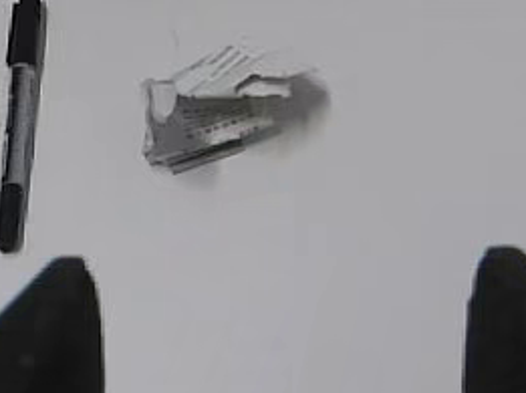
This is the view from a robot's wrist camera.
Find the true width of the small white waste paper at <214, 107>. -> Probably around 41 mm.
